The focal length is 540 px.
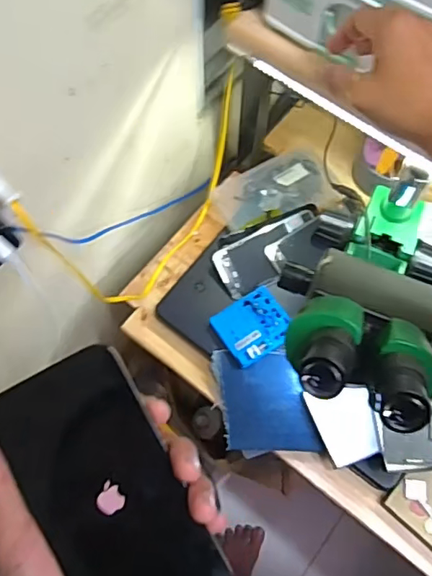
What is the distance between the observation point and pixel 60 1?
43.0 cm

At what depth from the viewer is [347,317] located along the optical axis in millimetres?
446

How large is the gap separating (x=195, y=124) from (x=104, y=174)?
7.20 inches

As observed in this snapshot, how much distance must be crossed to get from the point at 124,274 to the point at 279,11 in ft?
1.46

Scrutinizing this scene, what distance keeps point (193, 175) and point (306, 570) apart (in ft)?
3.04

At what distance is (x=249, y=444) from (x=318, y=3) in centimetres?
49.6

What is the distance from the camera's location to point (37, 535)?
11.13 inches

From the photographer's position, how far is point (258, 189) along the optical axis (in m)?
0.79

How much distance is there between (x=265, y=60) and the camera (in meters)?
0.56

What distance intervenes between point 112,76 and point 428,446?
0.54 meters

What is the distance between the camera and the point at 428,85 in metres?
0.36

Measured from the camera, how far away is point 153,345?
74.0 centimetres

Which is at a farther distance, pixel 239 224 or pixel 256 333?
pixel 239 224

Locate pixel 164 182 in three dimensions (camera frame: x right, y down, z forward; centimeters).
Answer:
(-7.5, -15.5, 78.1)

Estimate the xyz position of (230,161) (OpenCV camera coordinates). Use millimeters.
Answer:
(21, -194, 823)

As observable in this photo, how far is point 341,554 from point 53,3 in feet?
3.93

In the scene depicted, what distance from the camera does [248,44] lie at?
0.56 m

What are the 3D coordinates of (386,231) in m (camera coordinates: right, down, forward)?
(0.182, -0.062, 0.582)

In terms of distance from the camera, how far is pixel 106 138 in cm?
58.9
